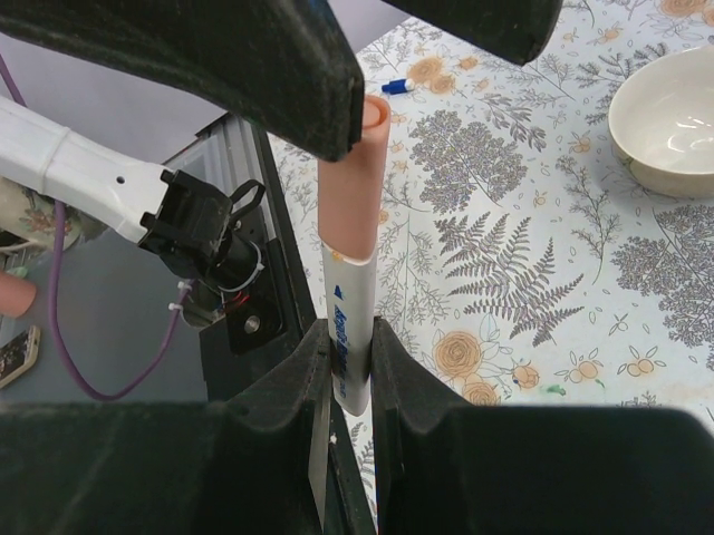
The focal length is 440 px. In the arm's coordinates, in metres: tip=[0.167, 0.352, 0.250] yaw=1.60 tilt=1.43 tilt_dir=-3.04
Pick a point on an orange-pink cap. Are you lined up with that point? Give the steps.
Orange-pink cap: pixel (353, 184)
Going straight down, the gripper lands at: (488, 442)
Offset right in the picture ≈ 0.035 m (measured parallel to the ground, though from here the point appears left of the landing spot)
Offset up in the picture ≈ -0.007 m (measured parallel to the ground, though from here the point appears above the landing spot)
Picture right, in the arm's axes = (cos(yaw), sin(yaw)) = (cos(1.60), sin(1.60)) = (-0.029, 1.000)
Picture up, in the arm's axes = (-sin(yaw), cos(yaw)) = (-1.000, -0.029)
Move = offset right · picture right + offset up · picture up = 0.035 · (-0.029, 1.000) + (-0.007) · (-1.000, -0.029) = (0.006, 0.035) m
Goal = tip + move = (0.167, 0.352) + (0.006, 0.035) = (0.173, 0.387) m
Distance to move = √(0.006² + 0.035²) = 0.036 m
Lined up (within 0.02 m)? 0.036 ≥ 0.02, so no
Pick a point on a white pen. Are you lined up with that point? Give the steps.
White pen: pixel (348, 284)
Going straight down, the gripper lands at: (488, 442)
Offset right in the picture ≈ 0.023 m (measured parallel to the ground, though from here the point appears left of the landing spot)
Offset up in the picture ≈ -0.013 m (measured parallel to the ground, though from here the point appears above the landing spot)
Picture right, in the arm's axes = (cos(yaw), sin(yaw)) = (cos(1.60), sin(1.60)) = (-0.029, 1.000)
Picture up, in the arm's axes = (-sin(yaw), cos(yaw)) = (-1.000, -0.029)
Move = offset right · picture right + offset up · picture up = 0.023 · (-0.029, 1.000) + (-0.013) · (-1.000, -0.029) = (0.012, 0.023) m
Goal = tip + move = (0.167, 0.352) + (0.012, 0.023) = (0.179, 0.375) m
Distance to move = √(0.012² + 0.023²) = 0.026 m
Lined up (within 0.02 m)? 0.026 ≥ 0.02, so no
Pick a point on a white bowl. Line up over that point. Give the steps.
White bowl: pixel (669, 117)
Going straight down, the gripper lands at: (488, 442)
Offset right in the picture ≈ 0.187 m
Offset up in the picture ≈ 0.230 m
Picture right, in the arm's axes = (cos(yaw), sin(yaw)) = (cos(1.60), sin(1.60)) = (-0.029, 1.000)
Picture up, in the arm's axes = (-sin(yaw), cos(yaw)) = (-1.000, -0.029)
Move = offset right · picture right + offset up · picture up = 0.187 · (-0.029, 1.000) + 0.230 · (-1.000, -0.029) = (-0.235, 0.180) m
Goal = tip + move = (0.167, 0.352) + (-0.235, 0.180) = (-0.068, 0.532) m
Distance to move = √((-0.235)² + 0.180²) = 0.296 m
Lined up before moving (within 0.02 m)? 0.296 ≥ 0.02, so no
